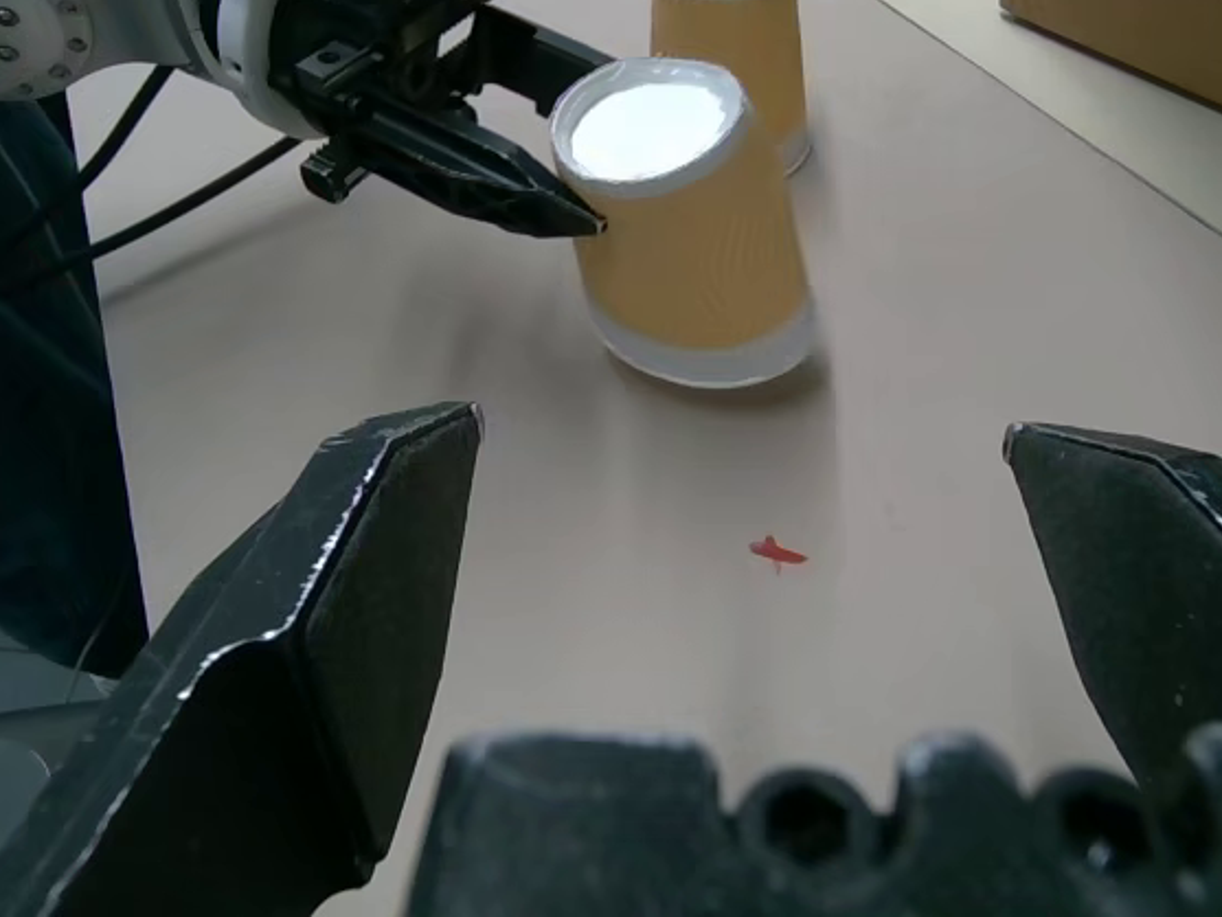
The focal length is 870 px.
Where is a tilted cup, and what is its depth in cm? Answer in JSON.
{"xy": [685, 229], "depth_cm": 23.7}
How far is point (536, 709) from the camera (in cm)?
22.6
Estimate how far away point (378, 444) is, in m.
0.08
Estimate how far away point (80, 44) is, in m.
0.26
